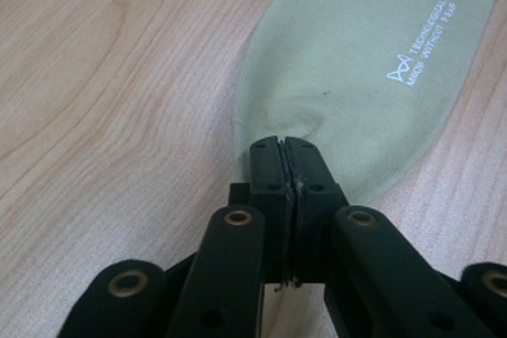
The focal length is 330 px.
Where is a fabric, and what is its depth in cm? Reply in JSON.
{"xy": [364, 43], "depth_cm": 11.2}
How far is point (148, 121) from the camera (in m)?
0.123
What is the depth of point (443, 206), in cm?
10.9
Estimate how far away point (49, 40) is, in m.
0.136
